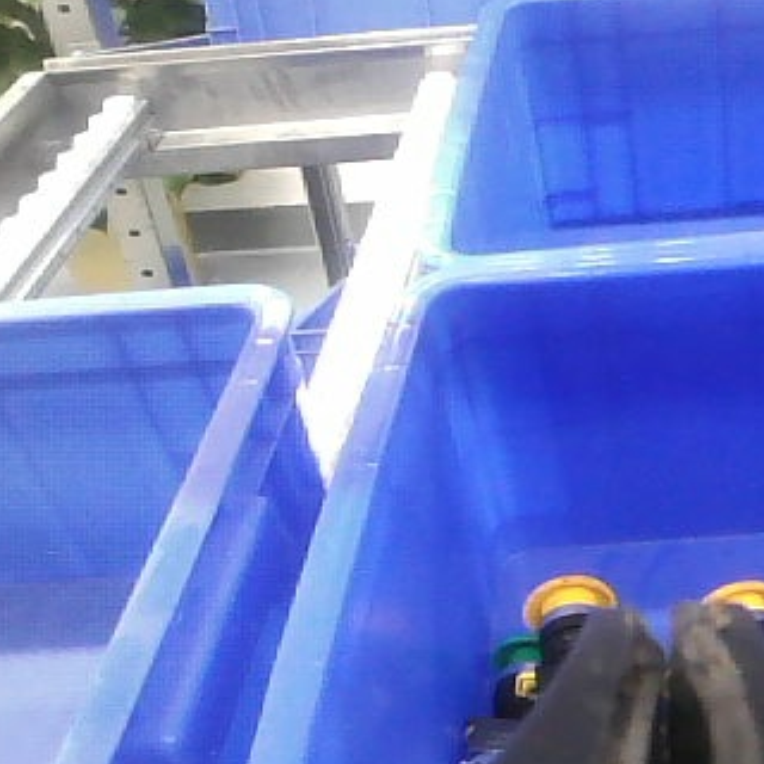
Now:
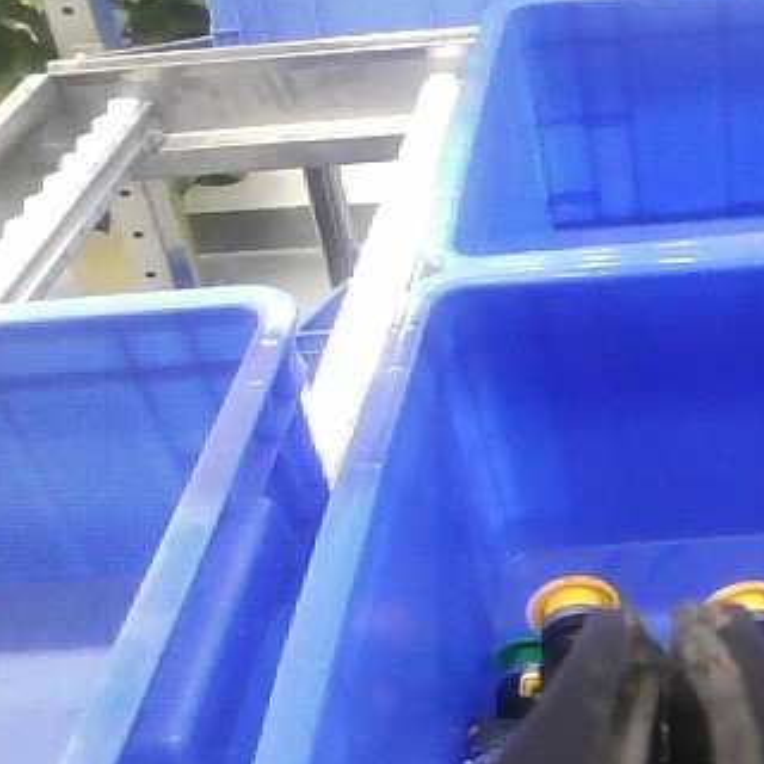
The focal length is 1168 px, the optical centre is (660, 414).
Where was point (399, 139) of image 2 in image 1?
[397, 137]
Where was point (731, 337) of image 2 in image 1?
[729, 336]
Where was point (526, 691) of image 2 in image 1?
[522, 691]
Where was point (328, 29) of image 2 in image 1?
[325, 27]
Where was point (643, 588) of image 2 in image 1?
[640, 588]
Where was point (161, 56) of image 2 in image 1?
[158, 54]
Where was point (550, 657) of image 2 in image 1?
[547, 657]
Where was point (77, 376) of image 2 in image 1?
[72, 375]
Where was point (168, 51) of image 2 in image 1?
[165, 49]
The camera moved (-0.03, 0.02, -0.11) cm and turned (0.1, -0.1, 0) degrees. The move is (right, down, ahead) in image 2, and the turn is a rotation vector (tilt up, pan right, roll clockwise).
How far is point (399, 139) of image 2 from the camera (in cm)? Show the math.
Match in image 1: (397, 137)
Lens distortion: small
Corrected for the turn = (397, 137) rotated by (-0.1, 0.1, 0) degrees = (399, 139)
Disparity in x = 399 - 399 = 0 px, too small to triangulate
Depth ≈ 111.6 cm
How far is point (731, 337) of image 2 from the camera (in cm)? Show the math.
Match in image 1: (729, 336)
Lens distortion: small
Corrected for the turn = (729, 336) rotated by (-0.1, 0.1, 0) degrees = (731, 338)
Disparity in y = 338 - 337 = 1 px, too small to triangulate
Depth ≈ 49.6 cm
